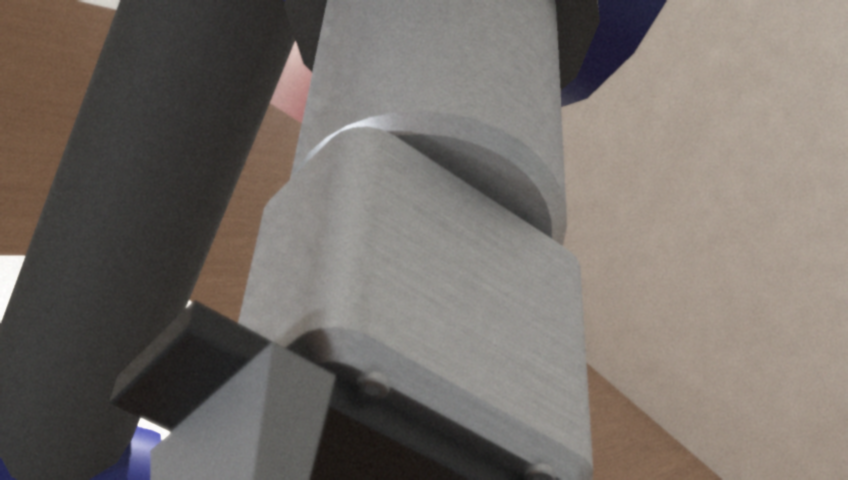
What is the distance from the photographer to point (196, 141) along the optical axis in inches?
19.72

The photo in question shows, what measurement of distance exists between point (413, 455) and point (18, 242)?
2.974m

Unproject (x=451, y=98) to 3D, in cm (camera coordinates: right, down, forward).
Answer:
(0.5, -2.6, 21.6)

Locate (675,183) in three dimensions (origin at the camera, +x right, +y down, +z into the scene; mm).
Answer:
(857, -192, 3959)

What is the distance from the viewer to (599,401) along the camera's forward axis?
12.428 ft

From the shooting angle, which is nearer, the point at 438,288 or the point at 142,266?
the point at 438,288

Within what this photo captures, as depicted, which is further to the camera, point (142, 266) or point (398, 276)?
point (142, 266)

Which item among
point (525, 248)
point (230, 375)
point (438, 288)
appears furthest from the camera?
point (525, 248)

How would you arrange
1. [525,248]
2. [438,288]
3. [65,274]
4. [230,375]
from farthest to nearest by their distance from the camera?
[65,274] → [525,248] → [438,288] → [230,375]

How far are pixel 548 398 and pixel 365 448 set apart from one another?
0.035 metres

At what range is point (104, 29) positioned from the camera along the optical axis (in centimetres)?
576.0

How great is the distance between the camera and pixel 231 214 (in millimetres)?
3927

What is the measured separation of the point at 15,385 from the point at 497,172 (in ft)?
1.233

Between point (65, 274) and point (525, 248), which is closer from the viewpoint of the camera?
point (525, 248)

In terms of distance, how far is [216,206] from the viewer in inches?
20.75

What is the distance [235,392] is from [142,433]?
1.464 ft

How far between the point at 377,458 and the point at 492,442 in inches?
0.74

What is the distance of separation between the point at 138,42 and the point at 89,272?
0.103 meters

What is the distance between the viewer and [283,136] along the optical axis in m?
5.304

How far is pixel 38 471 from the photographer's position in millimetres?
534

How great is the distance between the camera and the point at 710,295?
12.360 feet

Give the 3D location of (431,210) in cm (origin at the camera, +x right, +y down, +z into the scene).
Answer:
(0.1, -0.5, 20.3)

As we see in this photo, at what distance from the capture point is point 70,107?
4.269 meters
